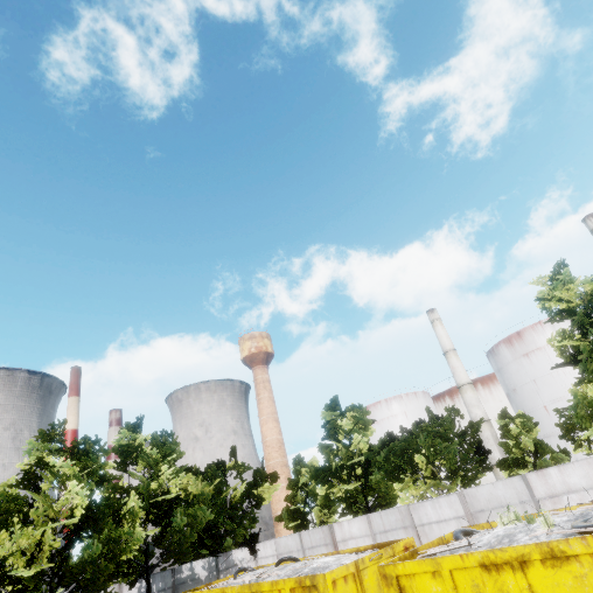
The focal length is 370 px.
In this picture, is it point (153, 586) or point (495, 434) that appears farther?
point (495, 434)

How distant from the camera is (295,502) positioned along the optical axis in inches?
1134

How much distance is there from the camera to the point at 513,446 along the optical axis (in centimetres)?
2401

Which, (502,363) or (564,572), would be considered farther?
(502,363)

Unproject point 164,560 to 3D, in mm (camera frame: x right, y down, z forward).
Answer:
(-6809, 13860, 19352)

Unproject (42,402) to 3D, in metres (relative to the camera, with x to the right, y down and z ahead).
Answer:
(-52.50, 22.49, 80.38)

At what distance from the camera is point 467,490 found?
15.6 metres

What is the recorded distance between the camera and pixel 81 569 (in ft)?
47.3

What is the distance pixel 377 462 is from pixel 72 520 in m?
16.1

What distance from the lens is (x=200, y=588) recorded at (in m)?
19.4

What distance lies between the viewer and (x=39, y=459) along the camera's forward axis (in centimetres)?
1520

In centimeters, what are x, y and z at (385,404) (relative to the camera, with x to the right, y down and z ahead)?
(1378, 1667, 5537)

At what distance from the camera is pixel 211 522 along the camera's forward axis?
24535mm

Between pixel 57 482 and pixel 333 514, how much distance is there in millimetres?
19085

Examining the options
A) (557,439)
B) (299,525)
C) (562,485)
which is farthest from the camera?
(557,439)

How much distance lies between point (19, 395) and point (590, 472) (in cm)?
9241

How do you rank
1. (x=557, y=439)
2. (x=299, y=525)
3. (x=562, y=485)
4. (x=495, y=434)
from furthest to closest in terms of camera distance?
(x=495, y=434), (x=557, y=439), (x=299, y=525), (x=562, y=485)

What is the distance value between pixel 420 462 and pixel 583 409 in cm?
829

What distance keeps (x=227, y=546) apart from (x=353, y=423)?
40.7 feet

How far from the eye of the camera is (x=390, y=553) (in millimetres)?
13569

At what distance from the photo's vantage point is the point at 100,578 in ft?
47.0

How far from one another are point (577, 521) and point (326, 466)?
17071mm

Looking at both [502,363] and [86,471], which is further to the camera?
[502,363]
